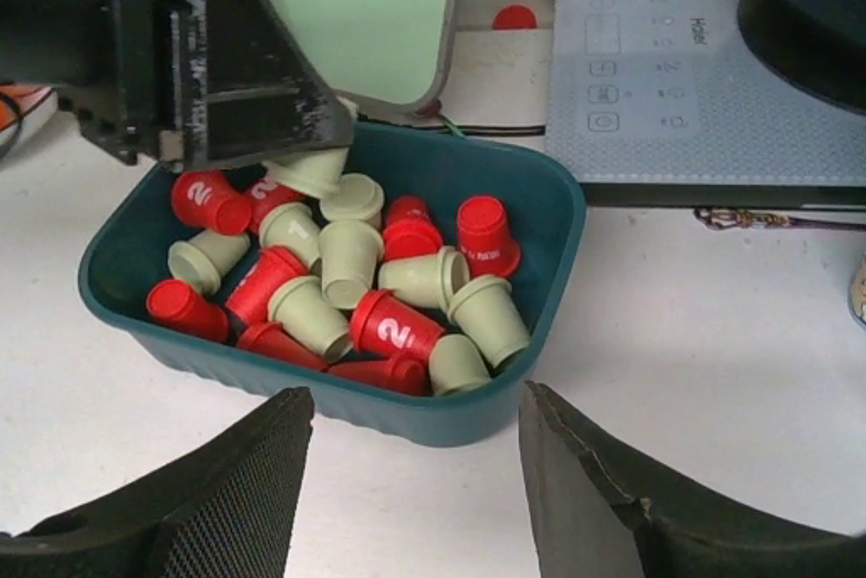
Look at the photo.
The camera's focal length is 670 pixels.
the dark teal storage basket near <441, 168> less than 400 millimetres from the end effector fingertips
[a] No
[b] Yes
b
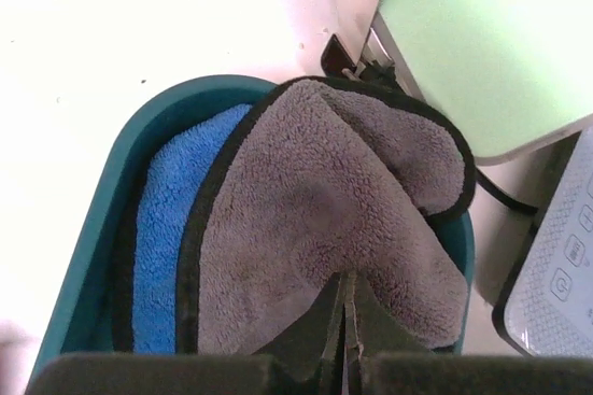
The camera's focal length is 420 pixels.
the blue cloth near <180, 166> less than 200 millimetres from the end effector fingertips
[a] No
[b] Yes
b
